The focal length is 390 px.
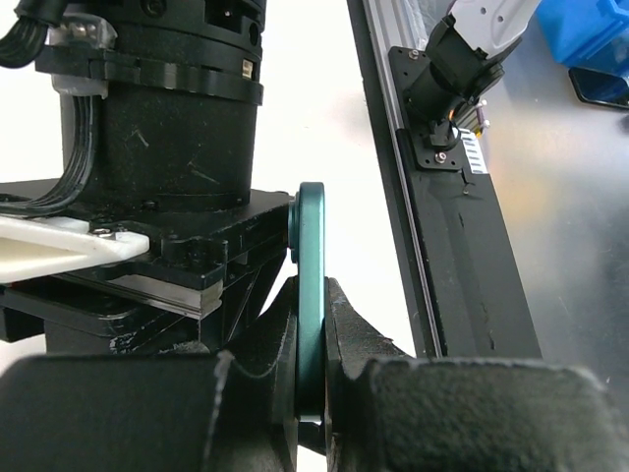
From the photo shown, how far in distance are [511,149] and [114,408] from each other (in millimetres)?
629

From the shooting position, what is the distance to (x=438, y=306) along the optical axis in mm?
432

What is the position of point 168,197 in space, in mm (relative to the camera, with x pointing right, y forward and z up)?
(-40, 104, 12)

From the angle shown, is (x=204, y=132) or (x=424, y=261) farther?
(x=424, y=261)

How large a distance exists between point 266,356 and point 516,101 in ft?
2.19

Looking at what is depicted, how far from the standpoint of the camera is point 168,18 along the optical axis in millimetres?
93

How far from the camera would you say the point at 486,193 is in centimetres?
51.1

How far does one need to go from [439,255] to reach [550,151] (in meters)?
0.30

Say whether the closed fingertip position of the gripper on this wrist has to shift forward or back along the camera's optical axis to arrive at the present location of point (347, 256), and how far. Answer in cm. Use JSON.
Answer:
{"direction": "forward", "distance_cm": 27.1}

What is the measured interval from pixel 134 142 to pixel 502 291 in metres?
0.46

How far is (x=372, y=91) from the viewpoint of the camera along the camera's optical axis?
0.52 metres

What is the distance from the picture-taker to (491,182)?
521 millimetres

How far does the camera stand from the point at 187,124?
10.0 centimetres

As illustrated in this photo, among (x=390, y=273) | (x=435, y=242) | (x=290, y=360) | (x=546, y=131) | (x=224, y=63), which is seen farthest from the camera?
(x=546, y=131)

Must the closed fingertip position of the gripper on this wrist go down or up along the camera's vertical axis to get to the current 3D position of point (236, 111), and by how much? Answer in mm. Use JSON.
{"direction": "up", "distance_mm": 55}

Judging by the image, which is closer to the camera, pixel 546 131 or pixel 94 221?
pixel 94 221

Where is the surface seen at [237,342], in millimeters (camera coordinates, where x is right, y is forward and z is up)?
(-18, 86, -22)

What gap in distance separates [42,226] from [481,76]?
1.455 ft

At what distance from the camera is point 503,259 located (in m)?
0.48

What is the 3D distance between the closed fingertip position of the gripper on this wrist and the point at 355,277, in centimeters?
27.0

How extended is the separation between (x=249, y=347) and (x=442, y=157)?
1.546 ft

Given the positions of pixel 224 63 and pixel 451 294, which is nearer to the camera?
pixel 224 63

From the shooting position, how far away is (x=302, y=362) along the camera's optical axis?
3.87 inches

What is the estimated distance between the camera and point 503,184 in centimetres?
53.2

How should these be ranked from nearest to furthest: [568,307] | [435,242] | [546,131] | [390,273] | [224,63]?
[224,63]
[390,273]
[435,242]
[568,307]
[546,131]

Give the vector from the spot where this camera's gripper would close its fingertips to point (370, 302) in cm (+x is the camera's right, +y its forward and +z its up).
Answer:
(5.8, 26.1, -4.7)

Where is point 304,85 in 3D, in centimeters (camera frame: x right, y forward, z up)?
(-1.6, 48.4, 19.8)
